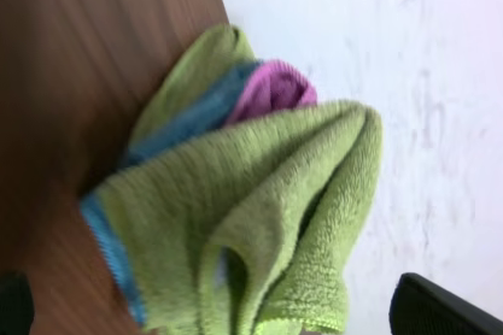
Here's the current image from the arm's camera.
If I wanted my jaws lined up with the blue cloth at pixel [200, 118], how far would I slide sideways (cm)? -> 0.3 cm to the left.
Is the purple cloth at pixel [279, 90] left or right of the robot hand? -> Right.
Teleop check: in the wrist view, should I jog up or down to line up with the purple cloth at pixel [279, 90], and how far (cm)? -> 0.7 cm up.
